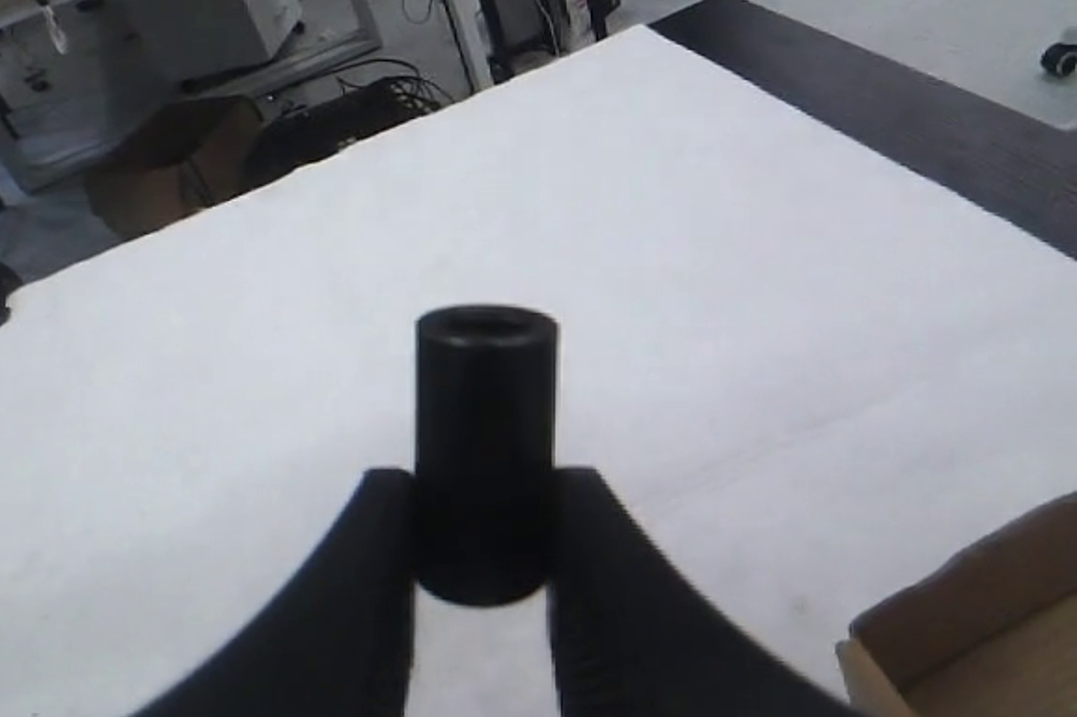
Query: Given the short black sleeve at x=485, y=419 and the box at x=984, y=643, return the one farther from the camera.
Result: box
